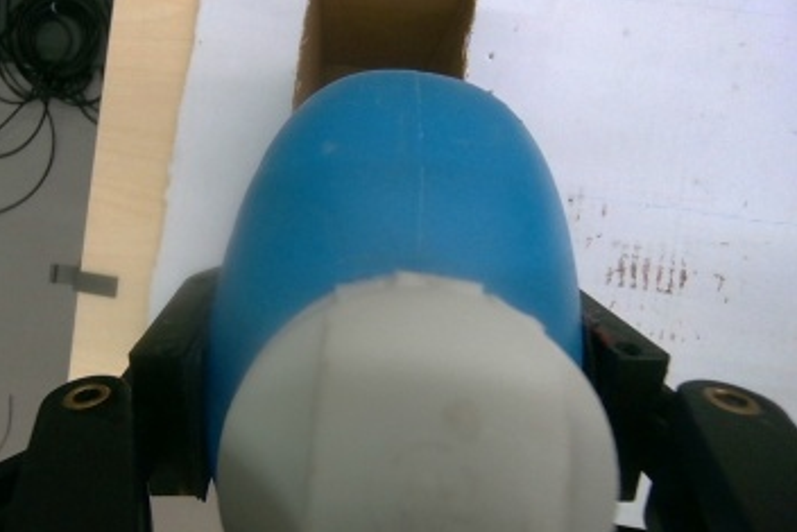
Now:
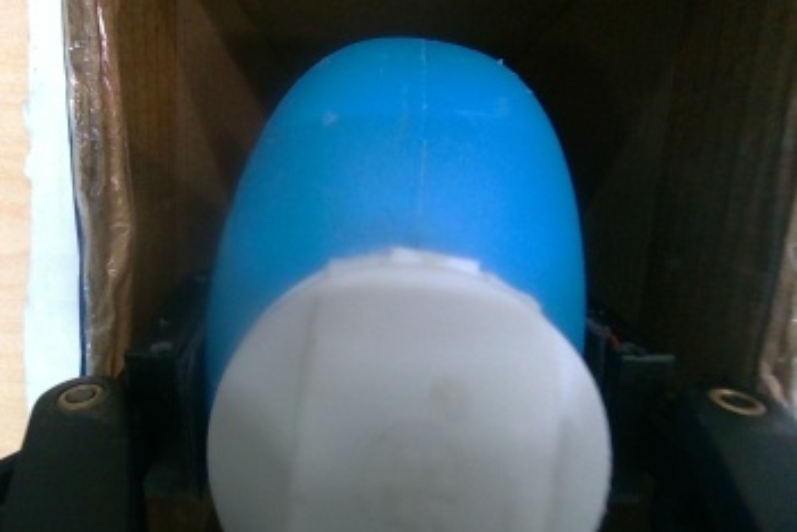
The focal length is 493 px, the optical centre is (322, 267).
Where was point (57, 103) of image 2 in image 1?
[187, 162]
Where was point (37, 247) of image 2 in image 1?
[165, 237]
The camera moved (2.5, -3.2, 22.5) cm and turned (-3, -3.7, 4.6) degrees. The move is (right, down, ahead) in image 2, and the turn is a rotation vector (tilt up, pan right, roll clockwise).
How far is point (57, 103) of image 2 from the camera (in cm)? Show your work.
Same point in image 1: (187, 162)
Lens distortion: small
Corrected for the turn = (187, 162) rotated by (3, 3.7, -4.6) degrees = (210, 147)
Shift in x = 210 - 57 = 153 px
Pixels from centre = 210 - 322 = -112 px
Depth = (focal length · move right - pixels from centre · move ahead) / shift = (493 · 2.5 - (-112) · 22.5) / 153 = (1232.5 - (-2520)) / 153 = 3752.5 / 153 = 24.5 cm
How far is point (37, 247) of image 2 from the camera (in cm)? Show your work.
Same point in image 1: (165, 237)
Lens distortion: small
Corrected for the turn = (165, 237) rotated by (3, 3.7, -4.6) degrees = (196, 223)
Shift in x = 196 - 37 = 159 px
Pixels from centre = 196 - 322 = -126 px
Depth = (focal length · move right - pixels from centre · move ahead) / shift = (493 · 2.5 - (-126) · 22.5) / 159 = (1232.5 - (-2835)) / 159 = 4067.5 / 159 = 25.6 cm
